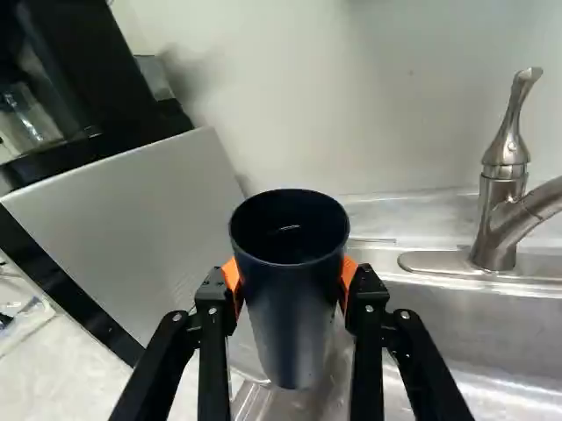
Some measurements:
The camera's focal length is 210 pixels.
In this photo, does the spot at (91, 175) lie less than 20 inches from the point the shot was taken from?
Yes
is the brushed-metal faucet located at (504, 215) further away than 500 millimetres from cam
No
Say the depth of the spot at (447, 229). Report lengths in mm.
Approx. 404 millimetres
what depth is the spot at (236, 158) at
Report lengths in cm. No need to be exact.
Approx. 57 centimetres
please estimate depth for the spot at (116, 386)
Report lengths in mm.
Approx. 341 millimetres
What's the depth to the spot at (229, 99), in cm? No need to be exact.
Approx. 49 centimetres
